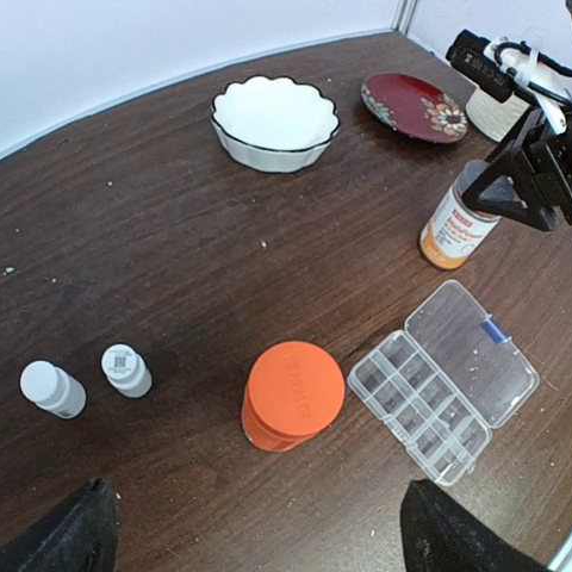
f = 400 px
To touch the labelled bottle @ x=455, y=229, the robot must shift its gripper 174 mm to the right, 9 mm up and 259 mm forward.
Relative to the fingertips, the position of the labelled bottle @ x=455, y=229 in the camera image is higher.
